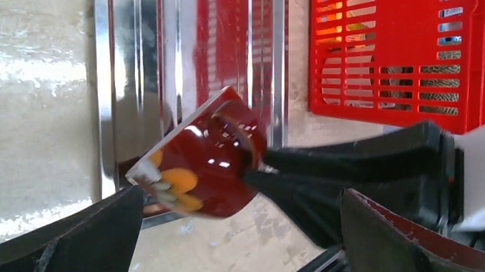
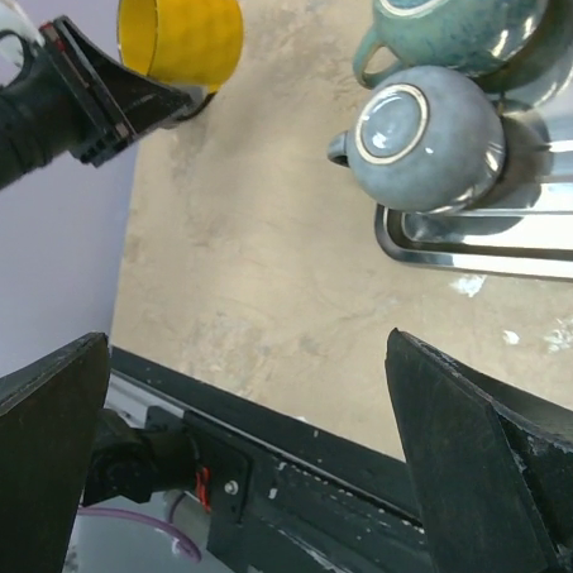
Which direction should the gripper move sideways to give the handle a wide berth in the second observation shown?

Left.

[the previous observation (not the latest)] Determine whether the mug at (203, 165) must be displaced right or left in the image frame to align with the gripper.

Right.

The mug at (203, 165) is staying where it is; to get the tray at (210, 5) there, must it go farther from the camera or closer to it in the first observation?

Closer.

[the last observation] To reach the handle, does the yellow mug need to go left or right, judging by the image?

Right.

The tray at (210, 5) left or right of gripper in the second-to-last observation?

Left.

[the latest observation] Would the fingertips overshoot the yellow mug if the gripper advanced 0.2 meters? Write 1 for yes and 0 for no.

0

